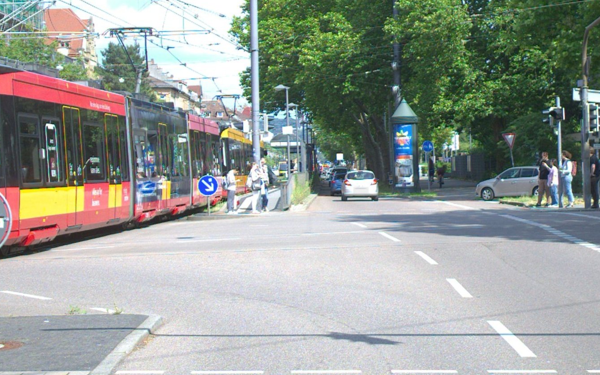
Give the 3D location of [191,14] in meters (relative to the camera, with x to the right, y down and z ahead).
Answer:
(-3.58, -5.69, 50.51)

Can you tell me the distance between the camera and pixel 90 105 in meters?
31.5

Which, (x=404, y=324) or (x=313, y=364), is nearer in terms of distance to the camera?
(x=313, y=364)

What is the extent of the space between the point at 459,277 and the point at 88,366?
10535 millimetres

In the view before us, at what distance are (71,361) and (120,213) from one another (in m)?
22.7

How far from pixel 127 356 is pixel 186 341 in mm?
1388

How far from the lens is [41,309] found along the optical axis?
1650cm

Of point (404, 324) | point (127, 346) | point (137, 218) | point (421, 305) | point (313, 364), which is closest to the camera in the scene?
point (313, 364)

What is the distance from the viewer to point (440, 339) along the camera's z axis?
1308 centimetres

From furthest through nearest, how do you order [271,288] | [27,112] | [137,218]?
[137,218] > [27,112] > [271,288]

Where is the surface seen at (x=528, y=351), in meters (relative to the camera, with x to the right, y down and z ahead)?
(1.83, 1.30, 12.21)

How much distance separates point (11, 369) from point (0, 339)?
5.86 ft

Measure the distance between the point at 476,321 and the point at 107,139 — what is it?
19719mm

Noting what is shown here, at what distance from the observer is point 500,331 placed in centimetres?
1379

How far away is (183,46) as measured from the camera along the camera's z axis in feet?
175

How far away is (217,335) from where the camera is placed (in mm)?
13411

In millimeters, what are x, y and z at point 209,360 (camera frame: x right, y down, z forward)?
(-685, 1301, 11614)

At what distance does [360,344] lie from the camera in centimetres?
1270

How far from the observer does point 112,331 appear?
13001 millimetres

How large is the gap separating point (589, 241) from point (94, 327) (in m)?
16.9

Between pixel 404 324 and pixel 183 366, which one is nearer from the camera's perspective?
pixel 183 366

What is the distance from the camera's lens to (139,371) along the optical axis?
36.0ft
